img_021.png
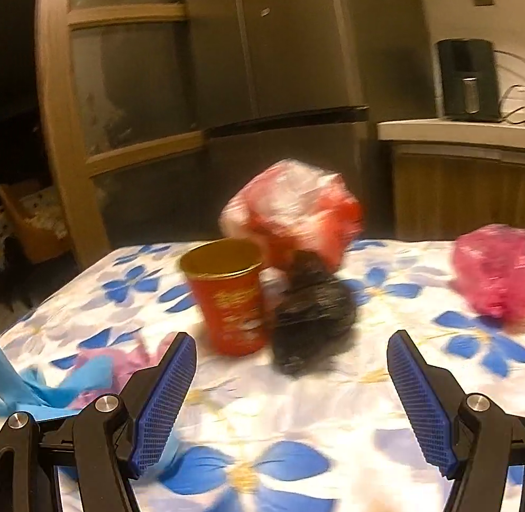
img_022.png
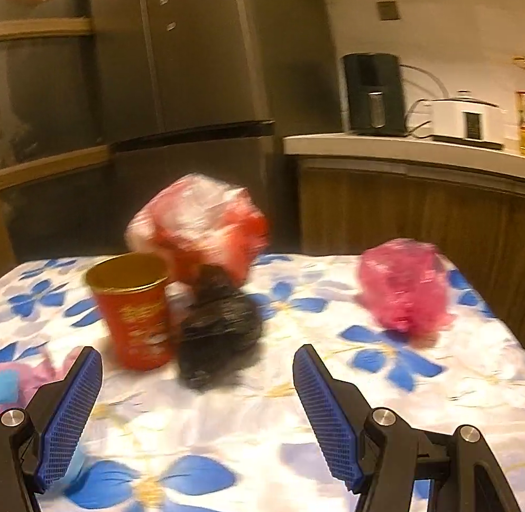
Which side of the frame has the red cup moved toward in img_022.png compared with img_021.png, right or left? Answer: Left
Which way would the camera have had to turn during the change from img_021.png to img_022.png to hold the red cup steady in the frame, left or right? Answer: Left
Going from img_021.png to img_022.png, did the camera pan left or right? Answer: Right
